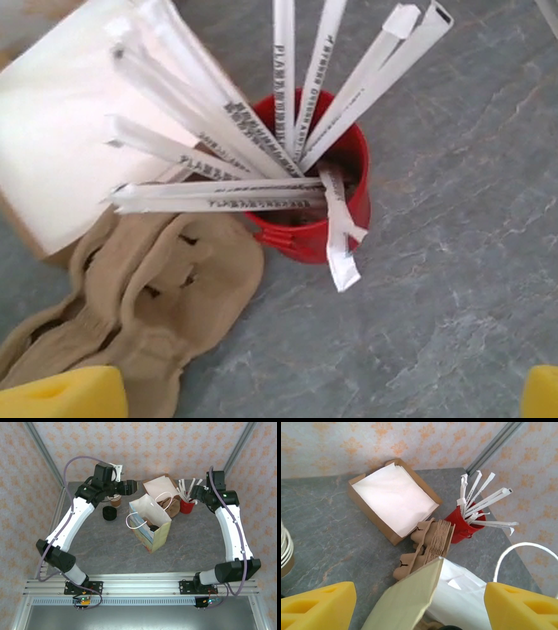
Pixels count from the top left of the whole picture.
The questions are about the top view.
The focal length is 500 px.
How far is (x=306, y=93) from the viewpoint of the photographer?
12.55 inches

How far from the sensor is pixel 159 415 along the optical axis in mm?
363

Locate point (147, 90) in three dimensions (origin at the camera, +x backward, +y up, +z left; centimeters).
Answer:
(-27.6, 6.5, 7.1)

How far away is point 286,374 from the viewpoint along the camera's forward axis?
38.5cm

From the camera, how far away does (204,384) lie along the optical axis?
15.54 inches

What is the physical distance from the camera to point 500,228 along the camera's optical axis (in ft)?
1.271

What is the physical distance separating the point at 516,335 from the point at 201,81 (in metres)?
0.291

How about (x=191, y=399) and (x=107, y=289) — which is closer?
(x=107, y=289)

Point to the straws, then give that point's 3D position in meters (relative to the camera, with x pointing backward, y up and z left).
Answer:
(283,43), at (-0.301, 0.101, -0.003)

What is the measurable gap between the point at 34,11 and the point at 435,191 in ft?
1.398

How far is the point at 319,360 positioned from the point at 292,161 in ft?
0.512

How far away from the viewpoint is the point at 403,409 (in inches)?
14.21

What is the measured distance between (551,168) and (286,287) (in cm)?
24.2

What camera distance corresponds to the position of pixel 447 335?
37.1 centimetres

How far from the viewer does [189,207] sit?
0.894 ft

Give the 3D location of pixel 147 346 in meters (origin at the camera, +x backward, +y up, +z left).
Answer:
(-0.335, -0.091, 0.086)

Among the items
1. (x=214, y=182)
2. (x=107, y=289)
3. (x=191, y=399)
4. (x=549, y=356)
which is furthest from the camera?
(x=191, y=399)

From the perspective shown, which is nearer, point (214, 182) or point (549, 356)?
point (214, 182)
